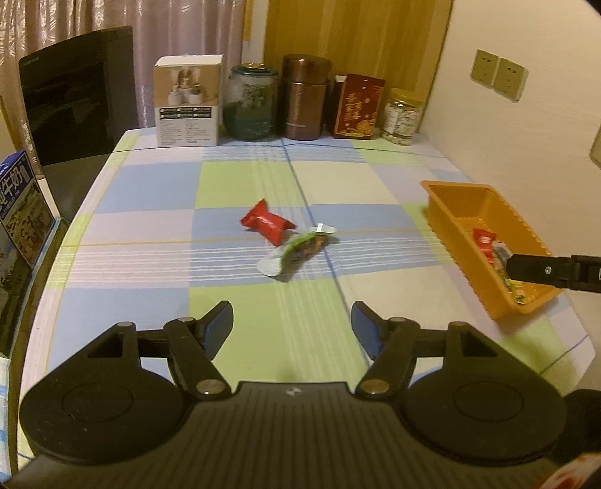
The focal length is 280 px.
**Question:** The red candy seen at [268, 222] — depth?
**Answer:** 36.9 cm

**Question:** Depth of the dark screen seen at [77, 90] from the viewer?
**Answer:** 51.3 cm

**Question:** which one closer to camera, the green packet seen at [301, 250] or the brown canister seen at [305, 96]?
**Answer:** The green packet

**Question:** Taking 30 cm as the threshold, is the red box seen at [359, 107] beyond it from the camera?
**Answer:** Yep

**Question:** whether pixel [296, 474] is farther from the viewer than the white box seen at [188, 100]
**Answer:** Nope

